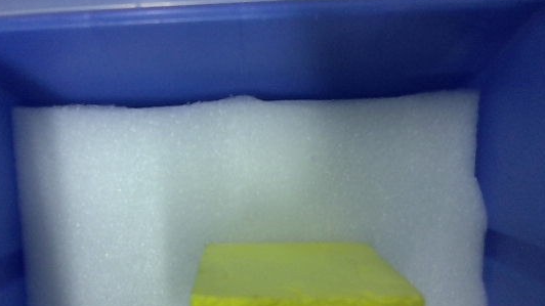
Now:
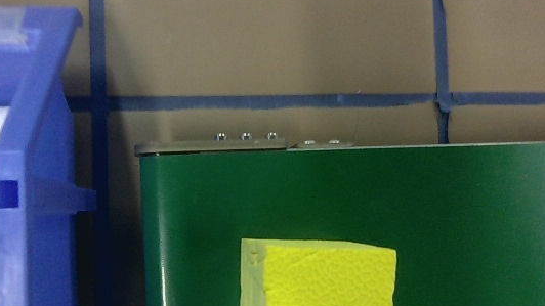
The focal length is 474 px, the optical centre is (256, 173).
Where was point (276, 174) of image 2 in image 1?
out of view
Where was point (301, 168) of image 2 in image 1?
out of view
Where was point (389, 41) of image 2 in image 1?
out of view
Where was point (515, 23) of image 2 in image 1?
out of view
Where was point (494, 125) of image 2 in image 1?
out of view
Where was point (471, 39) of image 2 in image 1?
out of view
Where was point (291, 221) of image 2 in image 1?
out of view
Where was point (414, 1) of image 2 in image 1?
out of view
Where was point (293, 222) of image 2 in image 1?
out of view
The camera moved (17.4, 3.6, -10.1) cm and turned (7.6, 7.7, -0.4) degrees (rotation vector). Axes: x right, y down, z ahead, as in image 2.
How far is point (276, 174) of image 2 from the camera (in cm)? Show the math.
Match in image 1: out of view, so can't triangulate
Depth by eye ≈ 25.7 cm
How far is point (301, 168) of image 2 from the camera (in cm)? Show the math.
Match in image 1: out of view, so can't triangulate
Depth by eye ≈ 25.9 cm
